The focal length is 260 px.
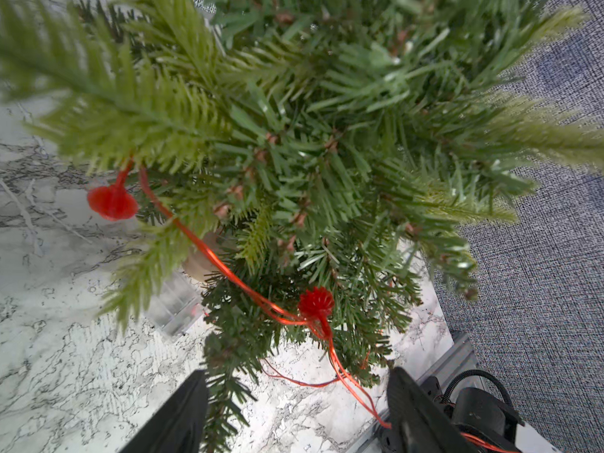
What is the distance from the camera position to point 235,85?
0.289 ft

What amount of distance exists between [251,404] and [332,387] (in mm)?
132

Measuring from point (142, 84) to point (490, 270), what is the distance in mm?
757

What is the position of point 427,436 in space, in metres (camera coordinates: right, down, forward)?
(0.030, 0.047, 0.063)

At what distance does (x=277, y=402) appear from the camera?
0.33 metres

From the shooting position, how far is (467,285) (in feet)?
0.34

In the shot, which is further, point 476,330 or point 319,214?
point 476,330

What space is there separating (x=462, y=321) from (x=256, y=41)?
787 mm

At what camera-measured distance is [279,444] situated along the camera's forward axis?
1.029 ft

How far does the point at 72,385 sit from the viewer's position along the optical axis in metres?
0.22

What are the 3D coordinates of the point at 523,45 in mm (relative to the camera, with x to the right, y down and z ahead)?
(89, -68, 111)

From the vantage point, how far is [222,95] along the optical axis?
0.09 m

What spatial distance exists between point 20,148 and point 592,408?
0.98 metres

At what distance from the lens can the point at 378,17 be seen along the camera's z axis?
7.9 cm

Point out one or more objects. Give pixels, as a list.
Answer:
- clear plastic box (176, 309)
- wire (316, 301)

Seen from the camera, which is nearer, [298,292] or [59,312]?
[298,292]

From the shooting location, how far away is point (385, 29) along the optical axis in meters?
0.08

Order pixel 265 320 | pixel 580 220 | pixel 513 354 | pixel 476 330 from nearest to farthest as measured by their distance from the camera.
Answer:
1. pixel 265 320
2. pixel 580 220
3. pixel 513 354
4. pixel 476 330
